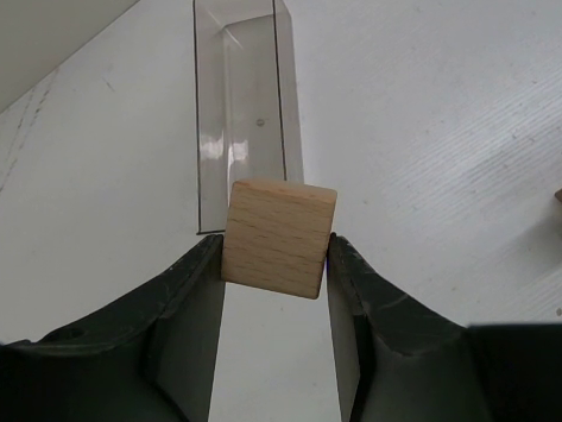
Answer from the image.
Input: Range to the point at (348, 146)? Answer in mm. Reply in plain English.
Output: It's roughly 424 millimetres from the lens.
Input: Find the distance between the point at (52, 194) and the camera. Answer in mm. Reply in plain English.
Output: Estimated at 517 millimetres.
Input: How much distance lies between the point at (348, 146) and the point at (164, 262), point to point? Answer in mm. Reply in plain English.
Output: About 213 millimetres, straight-line.
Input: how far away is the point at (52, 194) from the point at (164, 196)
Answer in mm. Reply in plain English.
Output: Close to 141 millimetres.
